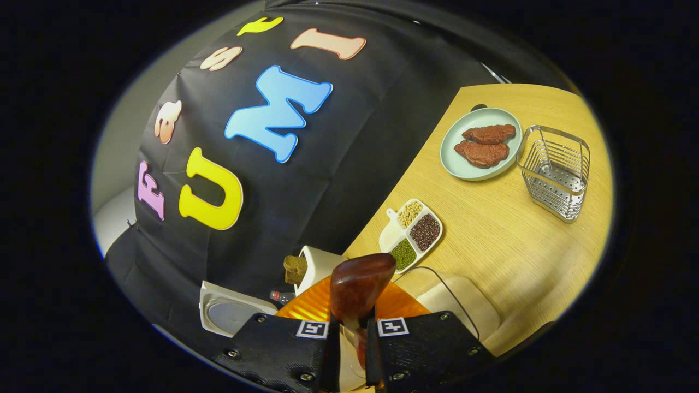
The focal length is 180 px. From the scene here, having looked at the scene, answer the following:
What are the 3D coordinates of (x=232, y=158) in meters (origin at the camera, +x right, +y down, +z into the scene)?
(-0.426, -0.169, 0.519)

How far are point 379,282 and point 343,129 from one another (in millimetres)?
564

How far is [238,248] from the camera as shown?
2.038 feet

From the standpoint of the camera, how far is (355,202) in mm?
636

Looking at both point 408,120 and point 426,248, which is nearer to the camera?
point 426,248

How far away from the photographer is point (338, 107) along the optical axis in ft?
1.686

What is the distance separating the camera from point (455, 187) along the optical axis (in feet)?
1.072

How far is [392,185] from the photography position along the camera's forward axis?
0.627m

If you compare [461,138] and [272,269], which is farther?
[272,269]

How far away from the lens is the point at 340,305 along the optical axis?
0.248 feet

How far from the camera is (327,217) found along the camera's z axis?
25.29 inches

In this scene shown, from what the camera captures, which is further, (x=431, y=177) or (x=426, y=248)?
(x=431, y=177)

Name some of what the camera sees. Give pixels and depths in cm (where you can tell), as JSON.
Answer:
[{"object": "bottle", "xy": [281, 297], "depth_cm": 34.7}, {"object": "wooden spoon", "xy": [357, 287], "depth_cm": 7.0}, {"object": "toaster", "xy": [319, 265], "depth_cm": 35.3}, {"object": "wire chopstick holder", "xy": [557, 172]}]

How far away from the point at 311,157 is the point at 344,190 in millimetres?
173

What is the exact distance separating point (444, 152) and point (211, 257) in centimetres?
102.6

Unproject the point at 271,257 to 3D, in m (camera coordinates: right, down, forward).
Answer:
(-0.338, 0.277, 0.660)

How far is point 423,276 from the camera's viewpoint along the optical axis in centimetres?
27.1

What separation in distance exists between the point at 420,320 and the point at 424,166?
0.474 metres
